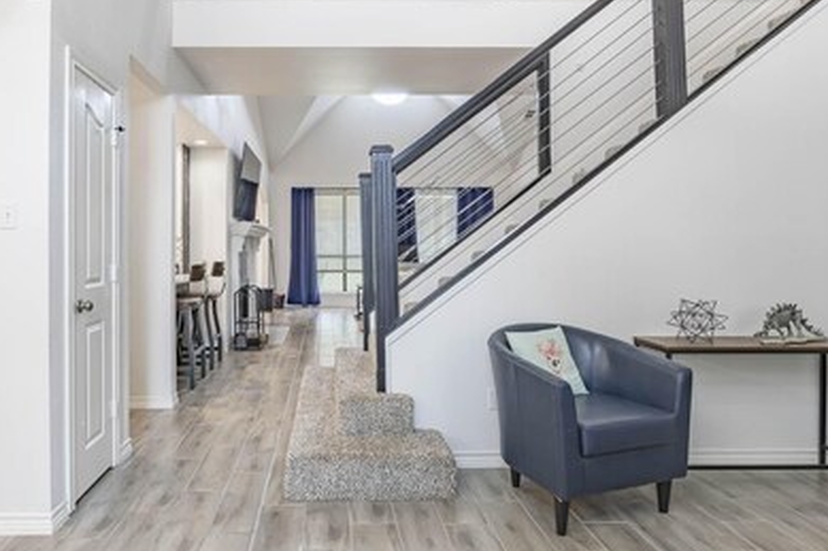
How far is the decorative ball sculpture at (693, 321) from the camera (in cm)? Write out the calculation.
Opposite edges: (667, 319), (727, 319)
Actual size ≈ 32.1 cm
Size in the image = 727 - 667 = 60 px
Focal length ≈ 700 px
Distance = focal length × actual size / size in the image = 700 × 32.1 / 60 = 374.5 cm
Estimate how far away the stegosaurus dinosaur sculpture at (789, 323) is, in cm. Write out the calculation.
Opposite edges: (758, 331), (823, 337)
Actual size ≈ 34.0 cm
Size in the image = √((823 - 758)² + (337 - 331)²) = 65 px
Distance = focal length × actual size / size in the image = 700 × 34.0 / 65 = 366.2 cm
